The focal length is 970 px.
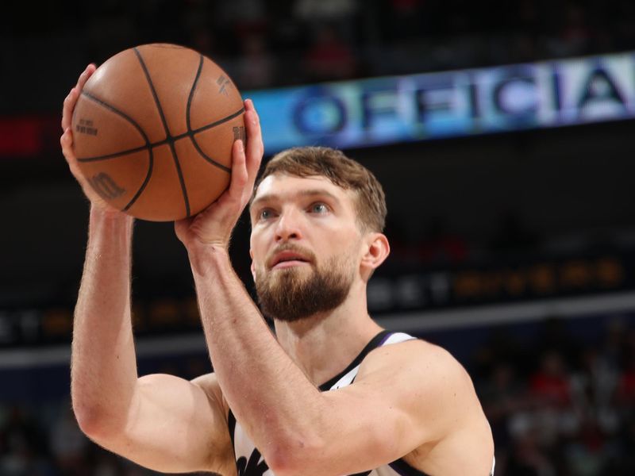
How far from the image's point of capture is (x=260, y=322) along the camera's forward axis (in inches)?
103

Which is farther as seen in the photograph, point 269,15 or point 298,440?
point 269,15

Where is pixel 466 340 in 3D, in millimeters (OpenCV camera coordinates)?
(1685, 1164, 11016)

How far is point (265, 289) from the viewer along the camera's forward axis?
10.5 feet

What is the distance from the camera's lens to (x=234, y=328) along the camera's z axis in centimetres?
258

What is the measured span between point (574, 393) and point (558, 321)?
3.22ft

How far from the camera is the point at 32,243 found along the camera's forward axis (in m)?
13.9

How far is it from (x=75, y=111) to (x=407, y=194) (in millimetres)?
11006

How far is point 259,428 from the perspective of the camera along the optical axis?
2.53m

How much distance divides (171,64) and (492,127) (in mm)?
8397

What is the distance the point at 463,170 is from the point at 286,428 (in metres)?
11.4

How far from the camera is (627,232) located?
13031mm

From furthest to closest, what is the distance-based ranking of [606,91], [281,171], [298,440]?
[606,91] > [281,171] > [298,440]

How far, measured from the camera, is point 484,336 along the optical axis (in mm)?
10992

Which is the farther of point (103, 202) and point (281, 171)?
point (281, 171)

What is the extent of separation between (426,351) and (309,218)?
60cm

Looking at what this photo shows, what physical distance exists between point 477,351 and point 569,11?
414 centimetres

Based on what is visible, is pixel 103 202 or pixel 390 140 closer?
pixel 103 202

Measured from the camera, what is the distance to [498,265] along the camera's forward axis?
34.1 feet

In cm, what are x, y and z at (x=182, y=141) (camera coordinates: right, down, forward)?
(-37, -27, 269)

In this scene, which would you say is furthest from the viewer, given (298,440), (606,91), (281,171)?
(606,91)

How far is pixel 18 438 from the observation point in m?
10.4

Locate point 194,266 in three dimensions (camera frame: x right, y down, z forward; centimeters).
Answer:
(-34, 8, 266)
